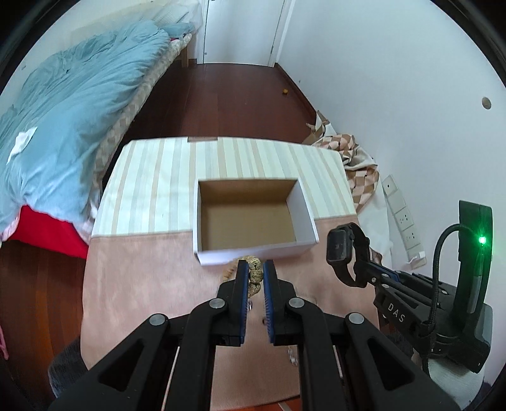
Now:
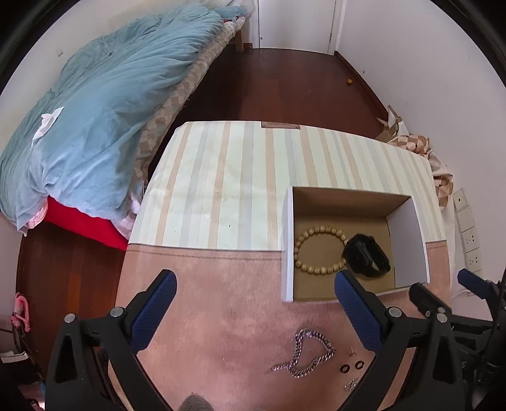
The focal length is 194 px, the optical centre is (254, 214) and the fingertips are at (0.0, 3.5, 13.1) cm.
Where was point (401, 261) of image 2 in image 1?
[299, 231]
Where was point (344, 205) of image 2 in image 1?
[243, 192]
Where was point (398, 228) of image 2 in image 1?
[293, 206]
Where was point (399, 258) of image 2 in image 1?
[298, 229]
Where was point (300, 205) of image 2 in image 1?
[210, 195]
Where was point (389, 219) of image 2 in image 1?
[288, 200]
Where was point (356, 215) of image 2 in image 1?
[261, 200]
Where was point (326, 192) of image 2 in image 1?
[225, 183]
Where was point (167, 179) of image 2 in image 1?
[117, 185]
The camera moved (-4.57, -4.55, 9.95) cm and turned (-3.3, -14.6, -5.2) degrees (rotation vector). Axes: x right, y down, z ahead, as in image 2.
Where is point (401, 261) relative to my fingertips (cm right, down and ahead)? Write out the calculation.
In image 1: (299, 231)
Lens distortion: too large to triangulate
Depth by eye ≈ 21.1 cm
Right of the camera ≈ 20.8 cm
Down from the camera ≈ 6.6 cm
From the fingertips = (right, down, depth) − fingertips = (20.8, 6.6, 21.1) − (0.0, 3.5, 13.1) = (20.8, 3.1, 8.0) cm
Between the fingers? no
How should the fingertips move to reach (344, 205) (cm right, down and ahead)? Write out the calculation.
In image 1: (243, 192)
Lens distortion: too large to triangulate
Depth by eye ≈ 23.1 cm
Right of the camera ≈ 11.6 cm
Down from the camera ≈ -1.1 cm
From the fingertips = (right, down, depth) − fingertips = (11.6, -1.1, 23.1) − (0.0, 3.5, 13.1) = (11.6, -4.6, 10.0) cm
Between the fingers? no
